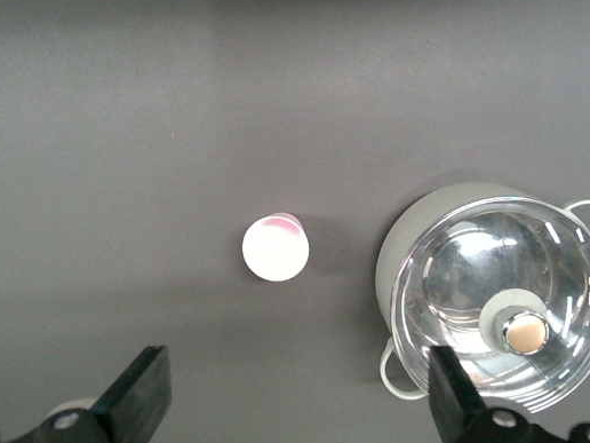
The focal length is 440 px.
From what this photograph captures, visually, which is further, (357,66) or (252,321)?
(252,321)

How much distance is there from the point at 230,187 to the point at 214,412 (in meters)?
0.33

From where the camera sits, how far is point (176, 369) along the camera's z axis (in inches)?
25.17

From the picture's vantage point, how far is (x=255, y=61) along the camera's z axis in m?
0.56

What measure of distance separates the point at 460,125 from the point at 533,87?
0.10m

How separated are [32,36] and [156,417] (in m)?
0.59

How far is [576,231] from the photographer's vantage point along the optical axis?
0.46m

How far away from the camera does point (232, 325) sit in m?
0.62

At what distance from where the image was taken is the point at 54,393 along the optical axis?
2.151 ft

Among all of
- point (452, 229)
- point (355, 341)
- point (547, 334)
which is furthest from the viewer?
point (355, 341)

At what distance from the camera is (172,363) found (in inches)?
25.11

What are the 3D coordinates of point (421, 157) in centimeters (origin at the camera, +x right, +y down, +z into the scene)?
(16.5, -8.4, 56.7)

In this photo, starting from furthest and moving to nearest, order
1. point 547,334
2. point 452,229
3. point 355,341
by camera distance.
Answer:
1. point 355,341
2. point 452,229
3. point 547,334

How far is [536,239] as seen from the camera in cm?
50.7

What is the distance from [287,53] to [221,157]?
0.517 ft

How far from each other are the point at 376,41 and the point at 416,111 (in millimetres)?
101

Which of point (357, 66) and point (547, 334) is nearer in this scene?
point (547, 334)

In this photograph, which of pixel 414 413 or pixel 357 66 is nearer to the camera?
pixel 357 66

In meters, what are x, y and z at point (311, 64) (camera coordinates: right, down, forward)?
(0.021, -0.199, 0.553)

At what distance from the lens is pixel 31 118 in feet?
1.92

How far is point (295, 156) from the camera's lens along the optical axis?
576mm

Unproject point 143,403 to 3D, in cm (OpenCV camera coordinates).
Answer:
(-4.5, 5.4, 13.6)

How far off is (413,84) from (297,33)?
0.16m
